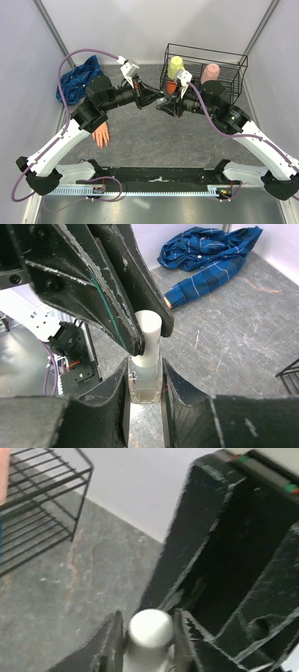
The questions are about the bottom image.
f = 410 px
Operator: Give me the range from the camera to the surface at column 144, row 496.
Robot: 84.4 centimeters
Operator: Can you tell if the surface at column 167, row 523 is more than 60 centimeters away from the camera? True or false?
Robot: true
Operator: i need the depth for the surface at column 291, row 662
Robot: 51.3 centimeters
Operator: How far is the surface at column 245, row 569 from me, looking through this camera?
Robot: 18.1 centimeters
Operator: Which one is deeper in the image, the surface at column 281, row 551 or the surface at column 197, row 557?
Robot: the surface at column 197, row 557
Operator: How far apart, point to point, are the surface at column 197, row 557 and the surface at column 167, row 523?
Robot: 68.1 centimeters
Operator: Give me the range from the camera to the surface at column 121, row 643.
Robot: 14.0 centimeters
